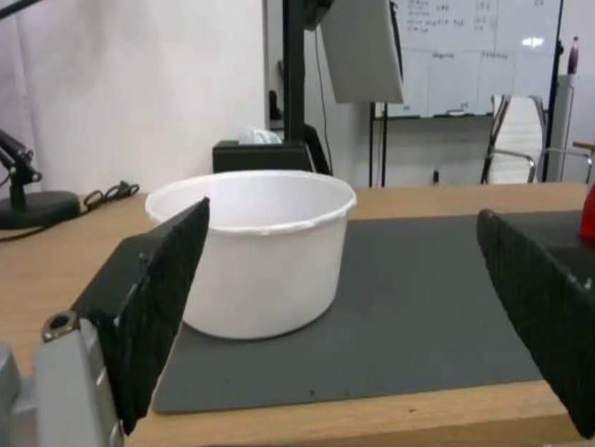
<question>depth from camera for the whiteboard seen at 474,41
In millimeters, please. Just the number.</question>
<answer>2742</answer>
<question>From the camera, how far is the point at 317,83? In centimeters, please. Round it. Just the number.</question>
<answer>288</answer>
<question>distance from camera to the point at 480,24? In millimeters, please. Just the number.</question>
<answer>2718</answer>
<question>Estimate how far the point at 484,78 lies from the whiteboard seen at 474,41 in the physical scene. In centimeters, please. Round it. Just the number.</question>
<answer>25</answer>
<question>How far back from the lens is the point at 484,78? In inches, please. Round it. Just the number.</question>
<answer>111</answer>
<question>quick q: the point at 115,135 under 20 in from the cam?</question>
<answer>Nope.</answer>
